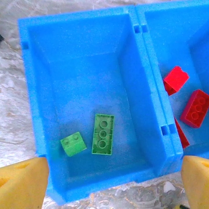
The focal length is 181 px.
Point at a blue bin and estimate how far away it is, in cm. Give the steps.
Location: (77, 17)
Edges: (136, 5), (157, 177)
Span in the image = sqrt((157 - 136)**2 + (177 - 5)**2) = 173 px
Actual span ~ 23.8 cm
Depth = focal length * actual span / span in the image = 181 * 23.8 / 173 = 24.9 cm
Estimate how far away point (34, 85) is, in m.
0.206
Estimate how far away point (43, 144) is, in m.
0.195
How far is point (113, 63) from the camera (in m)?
0.339
